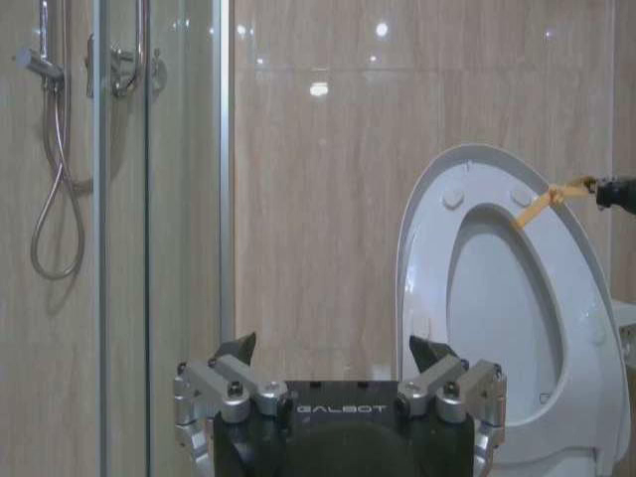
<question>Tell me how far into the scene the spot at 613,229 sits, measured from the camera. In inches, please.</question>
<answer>Roughly 33.2 in from the viewpoint.</answer>
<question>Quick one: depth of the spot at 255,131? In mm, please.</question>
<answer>919 mm.</answer>
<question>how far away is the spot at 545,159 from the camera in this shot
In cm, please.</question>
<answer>The spot at 545,159 sits about 87.3 cm away.</answer>
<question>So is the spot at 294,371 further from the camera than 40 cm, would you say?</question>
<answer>yes</answer>
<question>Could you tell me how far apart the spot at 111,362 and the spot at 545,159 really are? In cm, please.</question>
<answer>Roughly 105.3 cm.</answer>
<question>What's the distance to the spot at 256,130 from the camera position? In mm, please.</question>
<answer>I'd estimate 919 mm.</answer>
